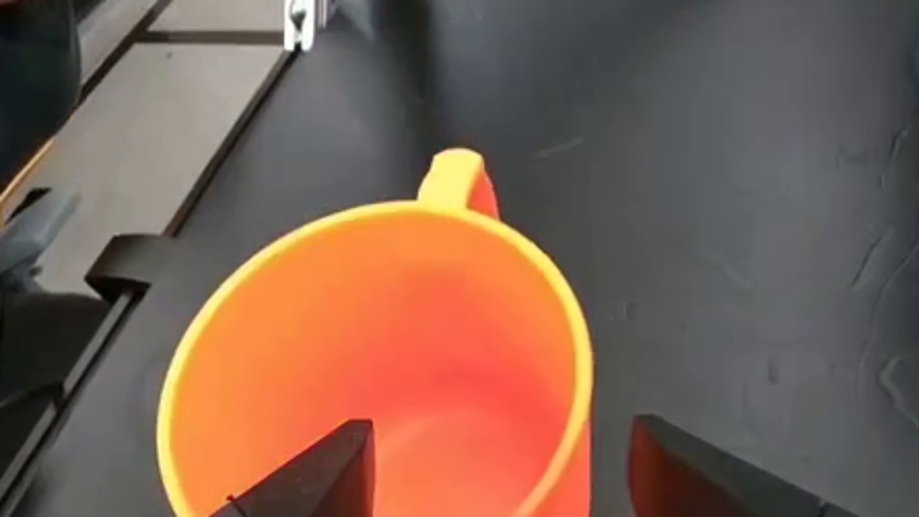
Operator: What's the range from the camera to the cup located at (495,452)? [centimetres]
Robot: Roughly 20.2 cm.
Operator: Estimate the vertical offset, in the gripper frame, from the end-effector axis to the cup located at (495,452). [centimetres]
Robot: Down: 5.0 cm.
